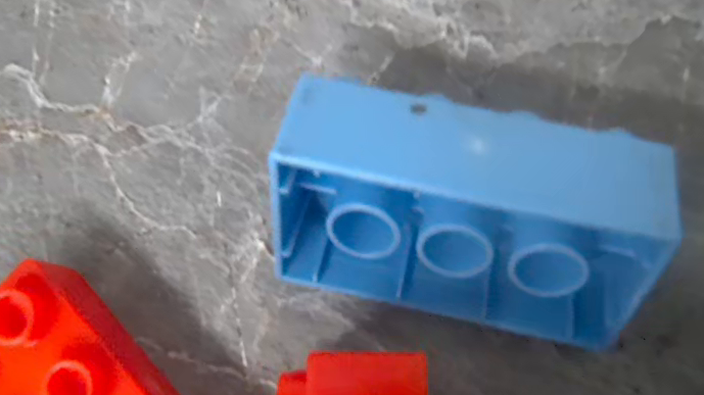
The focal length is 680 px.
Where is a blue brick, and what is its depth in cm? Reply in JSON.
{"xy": [465, 212], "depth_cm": 11.4}
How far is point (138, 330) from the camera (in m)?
0.143
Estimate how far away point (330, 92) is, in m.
0.115
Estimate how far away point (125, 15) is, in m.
0.149
